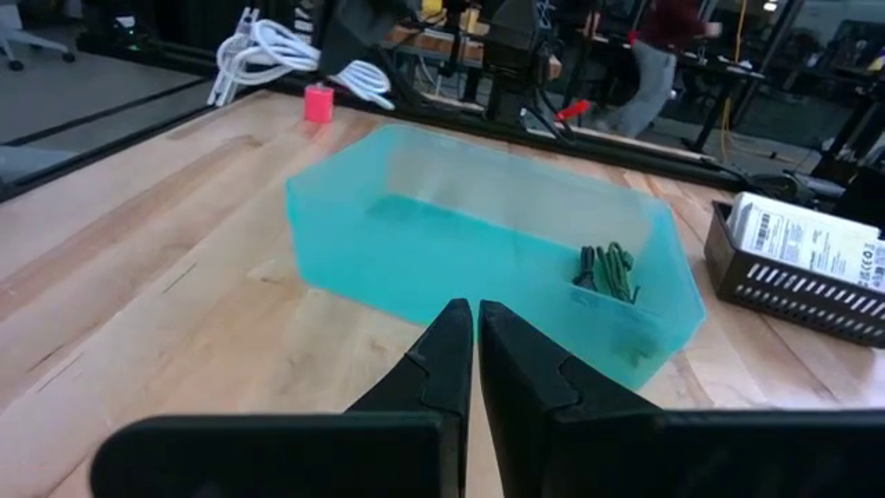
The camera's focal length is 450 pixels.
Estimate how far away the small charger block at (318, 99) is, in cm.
55.9
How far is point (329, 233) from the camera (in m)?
0.273
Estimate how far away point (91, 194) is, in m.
0.347
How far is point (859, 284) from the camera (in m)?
0.340
